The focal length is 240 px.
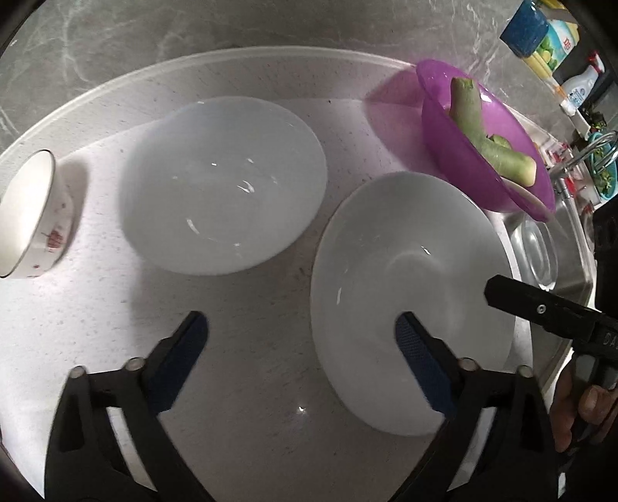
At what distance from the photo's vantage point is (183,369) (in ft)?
0.253

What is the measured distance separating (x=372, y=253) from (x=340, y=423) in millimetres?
120

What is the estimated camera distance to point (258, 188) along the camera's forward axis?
165 mm

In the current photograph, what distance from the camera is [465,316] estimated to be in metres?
0.161

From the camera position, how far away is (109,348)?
112mm

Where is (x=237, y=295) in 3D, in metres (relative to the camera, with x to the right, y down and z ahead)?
(-0.039, 0.029, 0.141)

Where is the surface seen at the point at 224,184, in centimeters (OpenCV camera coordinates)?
(-5.5, -4.6, 16.1)

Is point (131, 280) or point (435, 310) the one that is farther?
point (435, 310)

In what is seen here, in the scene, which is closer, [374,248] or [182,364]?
[182,364]

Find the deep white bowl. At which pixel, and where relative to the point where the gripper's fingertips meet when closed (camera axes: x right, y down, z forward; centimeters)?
[226,185], offset (-5.4, -8.0, 3.1)

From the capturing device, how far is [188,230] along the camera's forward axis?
14.6 cm

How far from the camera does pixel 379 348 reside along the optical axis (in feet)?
0.472

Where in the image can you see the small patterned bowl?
(29,216)

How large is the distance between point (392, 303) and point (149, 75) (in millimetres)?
254

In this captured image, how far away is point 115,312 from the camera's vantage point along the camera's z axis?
0.121 m

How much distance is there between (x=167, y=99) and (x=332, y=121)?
0.495 ft

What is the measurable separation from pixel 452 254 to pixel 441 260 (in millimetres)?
12

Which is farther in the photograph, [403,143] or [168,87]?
[403,143]

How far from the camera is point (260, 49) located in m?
0.137
